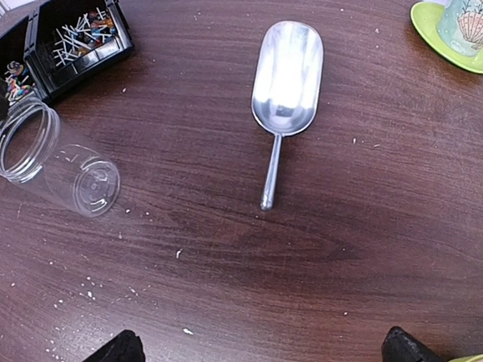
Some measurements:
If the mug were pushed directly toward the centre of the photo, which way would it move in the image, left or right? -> left
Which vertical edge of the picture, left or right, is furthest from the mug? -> left
